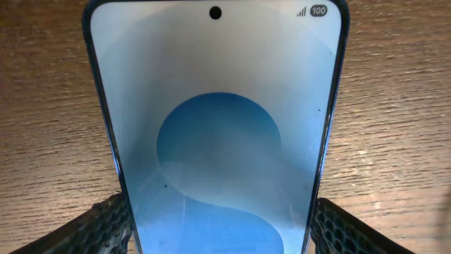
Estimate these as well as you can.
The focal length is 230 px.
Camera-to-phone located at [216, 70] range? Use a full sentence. In this image, the depth of the phone located at [216, 70] is roughly 7.1 cm.
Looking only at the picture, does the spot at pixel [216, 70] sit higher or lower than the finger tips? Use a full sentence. The spot at pixel [216, 70] is higher in the picture.
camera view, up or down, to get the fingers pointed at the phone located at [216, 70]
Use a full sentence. To face the phone located at [216, 70] head-on, the arm should shift in its camera frame up.
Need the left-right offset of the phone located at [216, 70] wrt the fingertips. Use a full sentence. The left/right displacement of the phone located at [216, 70] relative to the tool tip is 0.2 cm left.
